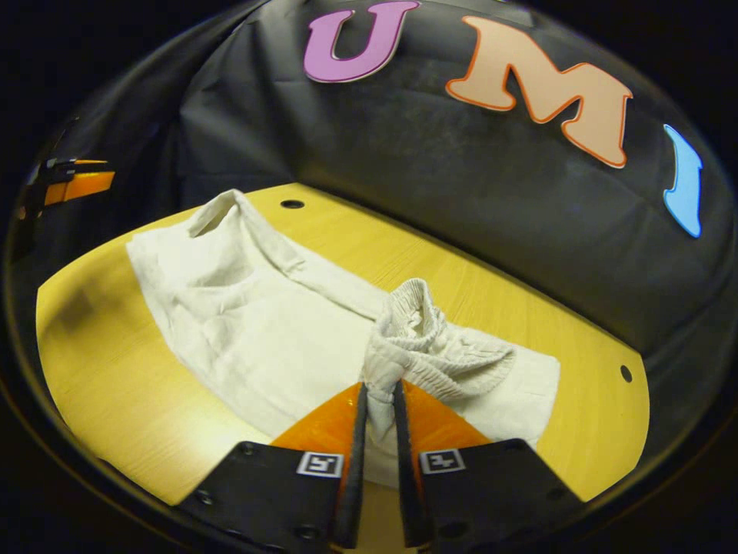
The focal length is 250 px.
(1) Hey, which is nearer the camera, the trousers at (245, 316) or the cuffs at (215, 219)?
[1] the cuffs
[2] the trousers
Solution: [2]
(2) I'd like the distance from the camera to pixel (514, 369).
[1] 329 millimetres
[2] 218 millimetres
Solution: [2]
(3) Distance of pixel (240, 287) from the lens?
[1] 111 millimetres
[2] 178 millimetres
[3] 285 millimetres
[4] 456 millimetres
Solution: [3]
